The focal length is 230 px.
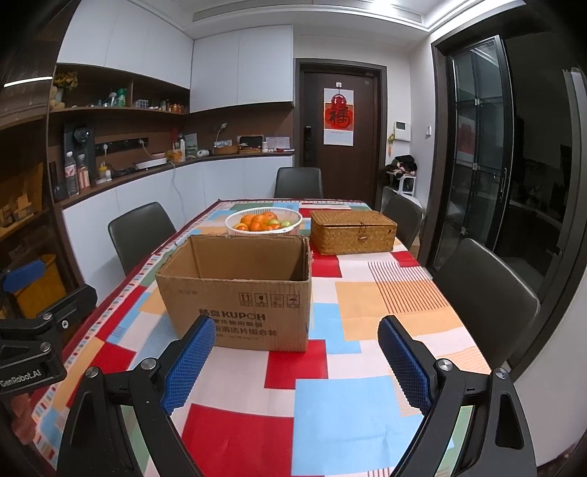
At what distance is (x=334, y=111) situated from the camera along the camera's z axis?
2109 mm

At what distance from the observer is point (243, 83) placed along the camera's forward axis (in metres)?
1.60

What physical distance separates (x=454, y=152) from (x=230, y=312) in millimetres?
1987

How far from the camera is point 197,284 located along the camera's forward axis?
28.6 centimetres

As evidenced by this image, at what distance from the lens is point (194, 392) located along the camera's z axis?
0.879ft

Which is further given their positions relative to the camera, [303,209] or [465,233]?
[465,233]

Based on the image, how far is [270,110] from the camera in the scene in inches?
77.30

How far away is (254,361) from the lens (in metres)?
0.33

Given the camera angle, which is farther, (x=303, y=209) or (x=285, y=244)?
(x=303, y=209)

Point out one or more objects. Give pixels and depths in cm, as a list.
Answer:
- patchwork cloth (330, 404): 26.5 cm
- shut woven wicker box (353, 231): 64.0 cm

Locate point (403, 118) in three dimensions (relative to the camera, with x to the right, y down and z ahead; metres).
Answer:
(1.138, -1.441, 1.919)

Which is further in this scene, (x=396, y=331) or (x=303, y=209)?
(x=303, y=209)

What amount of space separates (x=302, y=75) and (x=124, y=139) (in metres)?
1.88

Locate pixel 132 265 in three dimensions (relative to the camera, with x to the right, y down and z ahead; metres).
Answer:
(-0.703, 0.054, 0.785)

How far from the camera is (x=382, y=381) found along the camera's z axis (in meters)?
0.29

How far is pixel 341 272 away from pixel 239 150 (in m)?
1.92

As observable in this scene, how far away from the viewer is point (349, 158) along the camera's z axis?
7.688 feet

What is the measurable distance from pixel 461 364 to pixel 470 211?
4.982 ft
